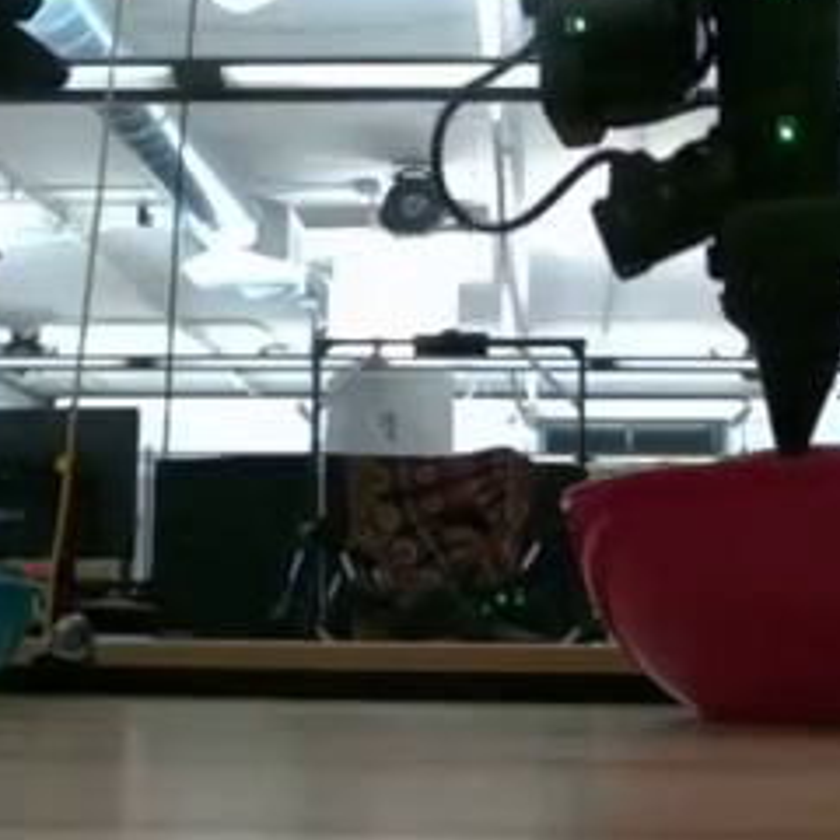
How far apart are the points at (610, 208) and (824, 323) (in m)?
0.100
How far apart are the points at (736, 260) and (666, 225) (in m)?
0.079
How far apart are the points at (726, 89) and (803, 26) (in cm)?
3.8
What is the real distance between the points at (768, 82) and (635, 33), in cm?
6.1
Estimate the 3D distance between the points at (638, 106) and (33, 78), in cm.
24.9
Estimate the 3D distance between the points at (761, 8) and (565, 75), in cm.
8.6
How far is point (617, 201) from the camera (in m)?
0.471
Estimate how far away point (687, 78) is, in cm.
50.2
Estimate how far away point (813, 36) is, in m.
0.469
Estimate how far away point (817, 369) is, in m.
0.474
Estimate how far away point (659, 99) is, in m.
0.502
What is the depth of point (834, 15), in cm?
47.3
